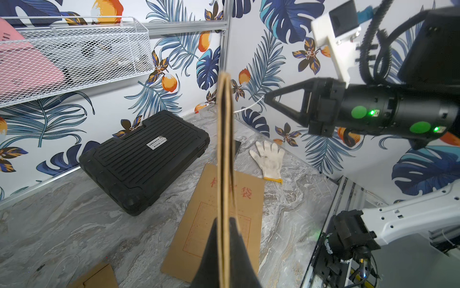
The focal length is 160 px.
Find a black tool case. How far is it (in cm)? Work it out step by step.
Location: (136, 163)
Edges: (105, 191), (179, 117)
Size in the image = √((179 - 105)² + (191 - 117)²) = 105 px
Actual size ≈ 36.0 cm
Distance = focal length · actual size / size in the image = 160 · 36.0 / 105 = 54.9 cm
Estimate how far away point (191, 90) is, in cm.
84.2
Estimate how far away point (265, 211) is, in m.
0.533
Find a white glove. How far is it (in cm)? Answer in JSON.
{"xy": [269, 161], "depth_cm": 68.7}
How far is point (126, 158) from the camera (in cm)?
52.4
